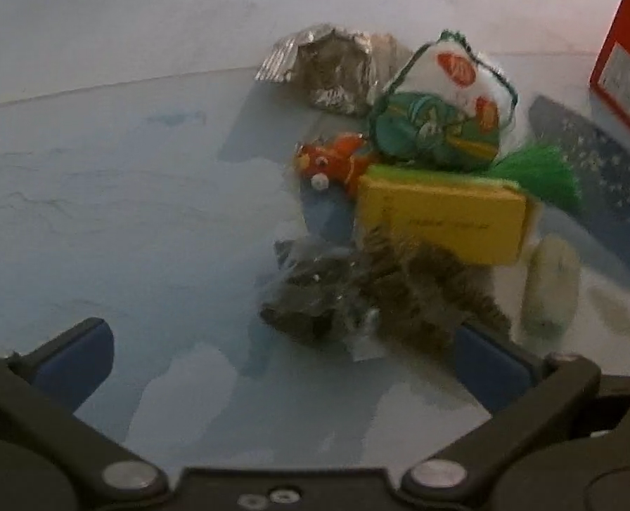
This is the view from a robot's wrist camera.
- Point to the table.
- (x=17, y=75)
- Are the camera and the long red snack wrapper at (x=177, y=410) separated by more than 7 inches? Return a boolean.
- I don't see a long red snack wrapper.
